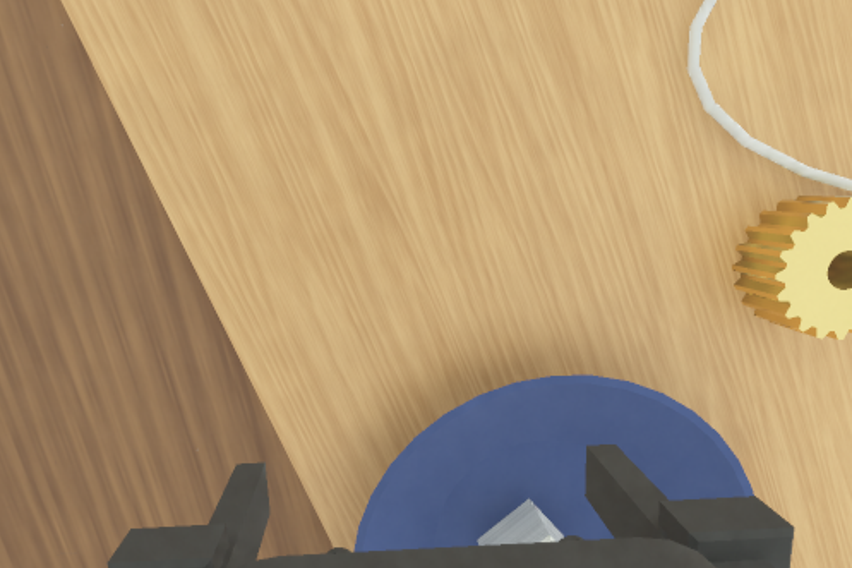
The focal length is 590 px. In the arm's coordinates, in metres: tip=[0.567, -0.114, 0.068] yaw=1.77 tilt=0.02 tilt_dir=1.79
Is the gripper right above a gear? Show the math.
Gear: at (799, 266)
Spot straight below the gripper: (398, 368)
Offset right in the picture ≈ 0.130 m
Offset up in the picture ≈ 0.033 m
Picture right, in the arm's axes = (cos(yaw), sin(yaw)) = (cos(1.77), sin(1.77)) = (-0.198, 0.980)
Picture up, in the arm's axes = (-sin(yaw), cos(yaw)) = (-0.980, -0.198)
Move = offset right × picture right + offset up × picture up = 0.130 × (-0.198, 0.980) + 0.033 × (-0.980, -0.198) = (-0.058, 0.121) m
New position = tip + move = (0.567, -0.114) + (-0.058, 0.121) = (0.509, 0.007) m
Length of the move = √((-0.058)² + 0.121²) = 0.134 m
Lined up (within 0.02 m)? 0.134 ≥ 0.02, so no
